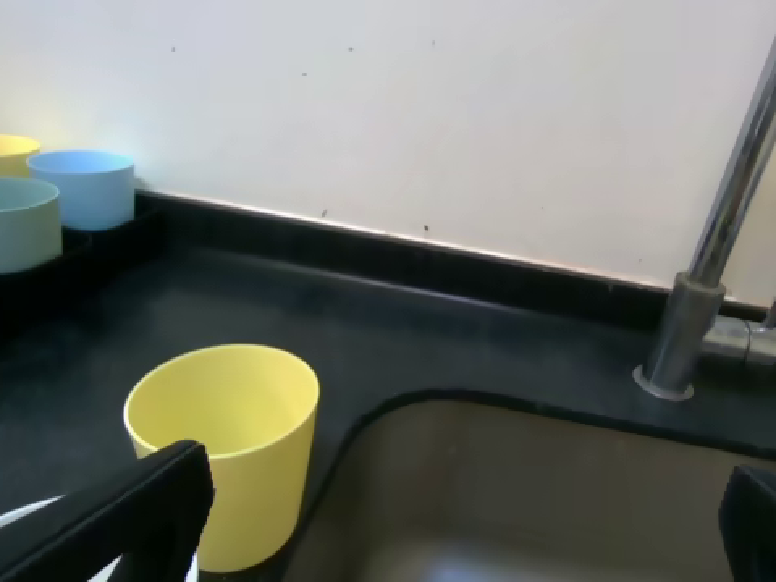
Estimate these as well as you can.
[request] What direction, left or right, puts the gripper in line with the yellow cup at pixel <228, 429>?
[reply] left
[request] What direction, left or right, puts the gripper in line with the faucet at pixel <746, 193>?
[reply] right
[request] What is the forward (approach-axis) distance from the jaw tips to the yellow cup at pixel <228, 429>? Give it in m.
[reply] 0.131m
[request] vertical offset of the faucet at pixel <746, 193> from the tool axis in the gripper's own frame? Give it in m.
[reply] down by 0.031m
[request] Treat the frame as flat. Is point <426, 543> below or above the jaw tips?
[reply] below
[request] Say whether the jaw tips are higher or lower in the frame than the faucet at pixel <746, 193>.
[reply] lower
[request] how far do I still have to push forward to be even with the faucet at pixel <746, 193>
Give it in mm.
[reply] 280mm
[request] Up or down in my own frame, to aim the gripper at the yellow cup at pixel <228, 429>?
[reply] down
